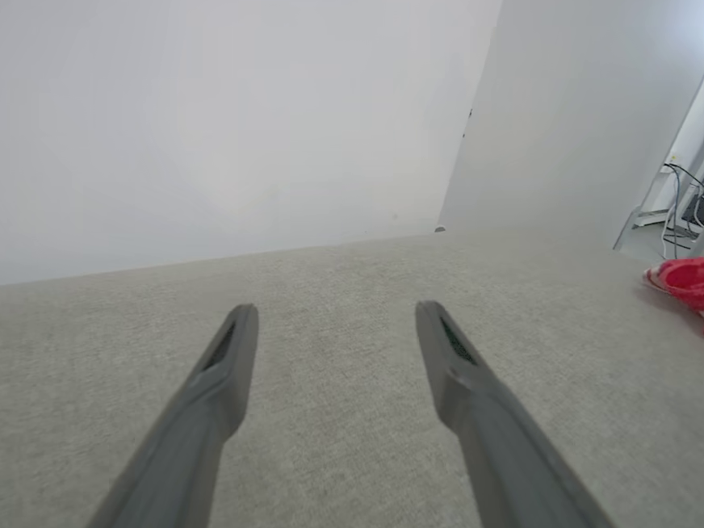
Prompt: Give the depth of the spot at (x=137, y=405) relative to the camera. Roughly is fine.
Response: 19cm or so.

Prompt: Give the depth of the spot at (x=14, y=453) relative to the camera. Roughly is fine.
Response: 16cm or so.

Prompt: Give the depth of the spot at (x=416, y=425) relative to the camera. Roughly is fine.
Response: 20cm or so.

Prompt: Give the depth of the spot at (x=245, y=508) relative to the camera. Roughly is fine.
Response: 15cm or so.

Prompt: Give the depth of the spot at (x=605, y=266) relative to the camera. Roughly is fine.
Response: 43cm or so.

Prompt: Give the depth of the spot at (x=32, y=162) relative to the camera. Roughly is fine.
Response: 37cm or so.

